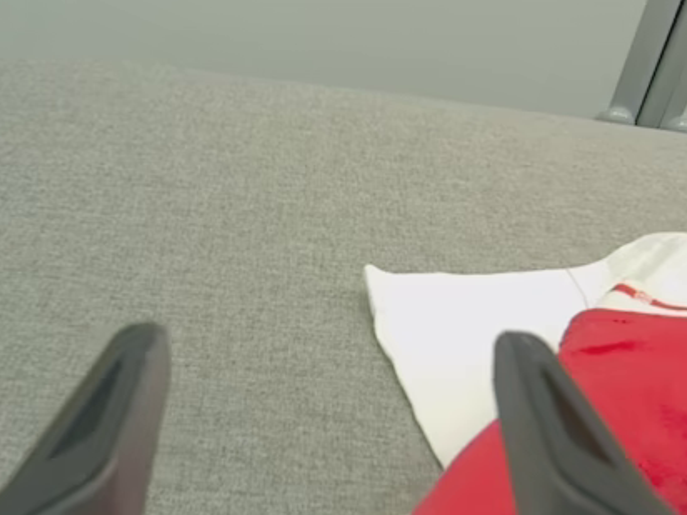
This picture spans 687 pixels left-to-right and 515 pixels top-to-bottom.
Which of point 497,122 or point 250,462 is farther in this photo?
point 497,122

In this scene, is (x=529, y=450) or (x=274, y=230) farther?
(x=274, y=230)

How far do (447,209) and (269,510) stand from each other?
0.17 meters

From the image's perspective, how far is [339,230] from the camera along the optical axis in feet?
1.01

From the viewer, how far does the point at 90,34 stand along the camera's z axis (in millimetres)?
783

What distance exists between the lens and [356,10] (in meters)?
0.78

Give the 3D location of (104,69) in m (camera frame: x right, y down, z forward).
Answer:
(-0.124, -0.098, 0.425)

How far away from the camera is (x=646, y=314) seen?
0.777 ft

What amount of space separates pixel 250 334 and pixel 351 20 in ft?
1.91

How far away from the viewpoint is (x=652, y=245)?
0.29m

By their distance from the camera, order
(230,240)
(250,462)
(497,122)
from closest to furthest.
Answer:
(250,462) < (230,240) < (497,122)

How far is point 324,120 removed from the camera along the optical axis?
398mm

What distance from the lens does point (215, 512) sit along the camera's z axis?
0.20m

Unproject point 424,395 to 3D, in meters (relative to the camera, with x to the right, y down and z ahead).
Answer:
(0.024, 0.040, 0.238)

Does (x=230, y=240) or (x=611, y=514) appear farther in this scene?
(x=230, y=240)

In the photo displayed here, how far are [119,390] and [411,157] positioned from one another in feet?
0.96

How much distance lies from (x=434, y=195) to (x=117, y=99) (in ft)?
0.53

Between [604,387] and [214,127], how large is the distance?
0.23 meters

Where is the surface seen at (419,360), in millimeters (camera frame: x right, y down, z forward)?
(23, 31, 248)

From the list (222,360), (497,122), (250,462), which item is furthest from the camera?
(497,122)

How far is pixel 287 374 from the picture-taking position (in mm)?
241

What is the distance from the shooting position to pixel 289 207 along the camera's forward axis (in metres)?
0.32

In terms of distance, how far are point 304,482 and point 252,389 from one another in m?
0.04
